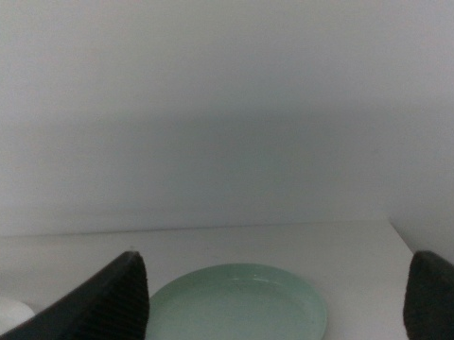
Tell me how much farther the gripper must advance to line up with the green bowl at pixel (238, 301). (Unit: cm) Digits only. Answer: 29.9
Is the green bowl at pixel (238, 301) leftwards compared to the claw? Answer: Yes.
